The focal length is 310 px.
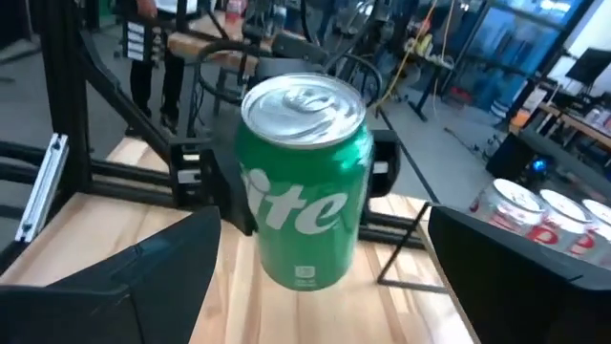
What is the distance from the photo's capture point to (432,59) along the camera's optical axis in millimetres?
3734

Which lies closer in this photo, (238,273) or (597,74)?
(238,273)

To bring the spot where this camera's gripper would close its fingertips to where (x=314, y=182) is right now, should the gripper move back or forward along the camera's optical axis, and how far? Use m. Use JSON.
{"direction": "forward", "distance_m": 0.038}

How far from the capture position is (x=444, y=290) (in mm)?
559

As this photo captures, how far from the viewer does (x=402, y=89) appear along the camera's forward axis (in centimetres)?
409.2

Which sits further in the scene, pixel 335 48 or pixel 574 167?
pixel 574 167

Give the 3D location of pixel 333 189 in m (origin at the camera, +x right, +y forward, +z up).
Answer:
(0.015, 0.151, -0.010)

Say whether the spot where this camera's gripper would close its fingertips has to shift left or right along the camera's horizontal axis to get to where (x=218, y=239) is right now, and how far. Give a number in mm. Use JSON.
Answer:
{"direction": "left", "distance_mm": 38}

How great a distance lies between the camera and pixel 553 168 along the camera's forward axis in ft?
9.34

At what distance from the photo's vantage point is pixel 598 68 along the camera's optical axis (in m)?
2.87

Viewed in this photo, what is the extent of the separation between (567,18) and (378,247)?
16.447 ft

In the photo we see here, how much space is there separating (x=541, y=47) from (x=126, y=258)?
5.39m

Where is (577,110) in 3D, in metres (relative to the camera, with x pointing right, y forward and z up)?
(2.530, 2.829, 0.533)

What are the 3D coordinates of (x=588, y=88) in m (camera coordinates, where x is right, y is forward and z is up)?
(2.723, 2.924, 0.760)

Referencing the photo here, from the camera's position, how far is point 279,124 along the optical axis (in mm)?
147

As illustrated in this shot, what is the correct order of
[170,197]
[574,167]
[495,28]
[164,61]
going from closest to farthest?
[170,197]
[164,61]
[574,167]
[495,28]

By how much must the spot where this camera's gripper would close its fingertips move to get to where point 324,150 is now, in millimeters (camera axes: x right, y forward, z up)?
(-1, 34, 27)

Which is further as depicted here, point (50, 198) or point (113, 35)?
point (113, 35)

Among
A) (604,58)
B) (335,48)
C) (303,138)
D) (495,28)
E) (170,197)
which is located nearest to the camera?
(303,138)

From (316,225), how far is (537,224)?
28.5 cm

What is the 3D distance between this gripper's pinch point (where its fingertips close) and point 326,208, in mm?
49

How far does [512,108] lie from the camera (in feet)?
14.18

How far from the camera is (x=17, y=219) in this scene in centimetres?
43.3

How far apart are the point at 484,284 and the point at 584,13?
5.28m

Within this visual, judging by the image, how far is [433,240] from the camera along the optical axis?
0.10 meters

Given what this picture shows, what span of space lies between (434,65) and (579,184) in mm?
1958

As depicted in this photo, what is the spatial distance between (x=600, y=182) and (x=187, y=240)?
3389mm
